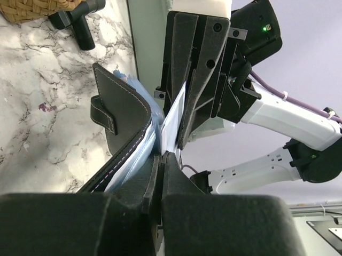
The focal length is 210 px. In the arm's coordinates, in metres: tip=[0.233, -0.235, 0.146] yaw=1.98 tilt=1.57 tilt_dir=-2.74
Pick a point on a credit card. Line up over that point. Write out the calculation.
Credit card: pixel (172, 121)
Where the gripper would land: (11, 180)
Gap right in the picture ≈ -0.016 m, ignoring height (the point only appears right of the landing spot because of the viewpoint)
Gap up in the picture ≈ 0.017 m
Picture right, in the arm's axes = (cos(yaw), sin(yaw)) = (cos(1.98), sin(1.98)) = (-0.398, 0.917)
Picture up, in the arm's axes = (-sin(yaw), cos(yaw)) = (-0.917, -0.398)
Move = gap right × picture right + gap up × picture up = -0.016 × (-0.398, 0.917) + 0.017 × (-0.917, -0.398) = (-0.009, -0.021) m
Goal = tip + move = (0.233, -0.235) + (-0.009, -0.021) = (0.224, -0.256) m
Distance to move = √((-0.009)² + (-0.021)²) = 0.023 m
Lined up before the move (within 0.02 m)? 0.023 ≥ 0.02, so no
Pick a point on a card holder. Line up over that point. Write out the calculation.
Card holder: pixel (119, 112)
Where the gripper would land: (11, 180)
Gap right in the picture ≈ -0.025 m, ignoring height (the point only appears right of the landing spot because of the viewpoint)
Gap up in the picture ≈ 0.028 m
Picture right, in the arm's axes = (cos(yaw), sin(yaw)) = (cos(1.98), sin(1.98)) = (-0.398, 0.917)
Picture up, in the arm's axes = (-sin(yaw), cos(yaw)) = (-0.917, -0.398)
Move = gap right × picture right + gap up × picture up = -0.025 × (-0.398, 0.917) + 0.028 × (-0.917, -0.398) = (-0.016, -0.034) m
Goal = tip + move = (0.233, -0.235) + (-0.016, -0.034) = (0.217, -0.269) m
Distance to move = √((-0.016)² + (-0.034)²) = 0.038 m
Lined up before the move (within 0.02 m)? 0.038 ≥ 0.02, so no
